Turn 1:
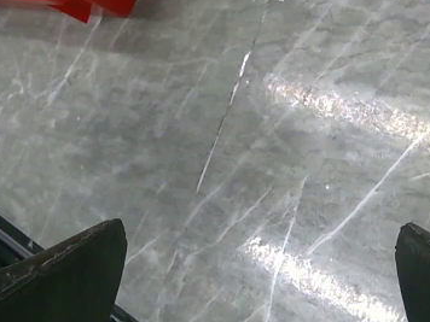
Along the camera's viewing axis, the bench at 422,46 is 26.2 cm out.
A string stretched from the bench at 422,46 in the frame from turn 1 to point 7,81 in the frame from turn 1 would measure 40.6 cm.
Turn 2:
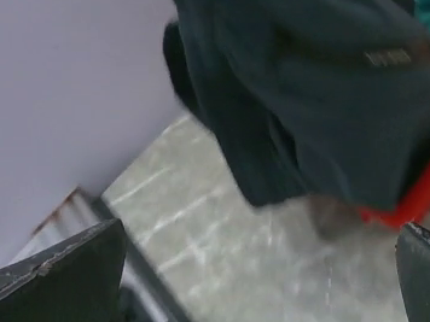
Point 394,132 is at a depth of 29.9 cm.
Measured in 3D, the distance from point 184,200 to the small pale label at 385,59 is 38.3 cm.
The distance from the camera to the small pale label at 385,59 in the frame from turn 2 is 26.3 cm.
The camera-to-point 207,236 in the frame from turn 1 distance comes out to 33.0 cm.
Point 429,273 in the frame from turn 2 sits 11.0 cm from the camera.
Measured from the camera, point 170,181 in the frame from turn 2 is 63.4 cm away.
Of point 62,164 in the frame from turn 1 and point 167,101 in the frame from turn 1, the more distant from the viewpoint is point 62,164 in the frame from turn 1.
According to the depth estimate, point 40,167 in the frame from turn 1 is 45.2 cm from the camera.
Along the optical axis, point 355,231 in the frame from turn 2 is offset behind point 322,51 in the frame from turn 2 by 20.3 cm.
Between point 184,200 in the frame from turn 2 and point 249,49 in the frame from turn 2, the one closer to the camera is point 249,49 in the frame from turn 2.
